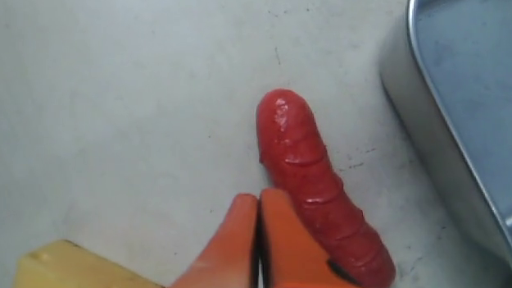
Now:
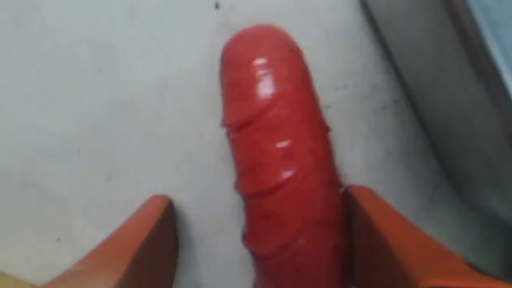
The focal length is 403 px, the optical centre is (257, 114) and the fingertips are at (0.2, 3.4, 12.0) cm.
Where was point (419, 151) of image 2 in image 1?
[429, 199]
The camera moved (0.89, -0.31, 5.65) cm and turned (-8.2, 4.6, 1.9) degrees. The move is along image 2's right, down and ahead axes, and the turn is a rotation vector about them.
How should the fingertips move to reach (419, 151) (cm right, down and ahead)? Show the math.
Same point in image 1: (429, 199)
Lens distortion: small
Without the rotation = (429, 199) rotated by (8.2, -4.6, -1.9) degrees = (391, 134)
Shift in x = 391 − 419 = -28 px
Pixels from centre = 391 − 257 = 134 px
Depth = (focal length × move right − pixels from centre × move ahead) ÷ shift = (403 × 0.89 − 134 × 5.65) ÷ (-28) = (358.67 − 757.1) ÷ (-28) = -398.43 ÷ (-28) = 14.2 cm
Right of the camera = (x − centre x) × depth ÷ focal length = (419 − 257) × 14.2 ÷ 403 = 5.7 cm
Down from the camera = (y − centre y) × depth ÷ focal length = (151 − 114) × 14.2 ÷ 403 = 1.3 cm
From the fingertips = (right, down, depth) − fingertips = (5.7, 1.3, 14.2) − (0.2, 3.4, 12.0) = (5.5, -2.1, 2.2) cm
Between the fingers? no
